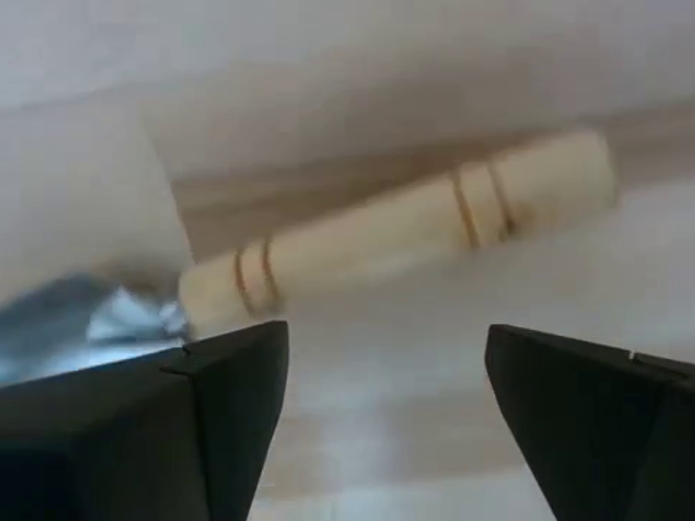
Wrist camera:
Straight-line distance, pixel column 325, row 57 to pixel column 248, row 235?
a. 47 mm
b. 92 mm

a

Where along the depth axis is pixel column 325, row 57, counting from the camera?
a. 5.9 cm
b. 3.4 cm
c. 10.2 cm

c

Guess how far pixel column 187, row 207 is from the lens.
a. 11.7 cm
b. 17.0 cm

a

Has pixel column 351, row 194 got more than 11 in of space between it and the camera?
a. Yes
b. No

b

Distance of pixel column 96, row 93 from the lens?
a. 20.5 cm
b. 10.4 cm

b

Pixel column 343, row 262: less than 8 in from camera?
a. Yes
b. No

a

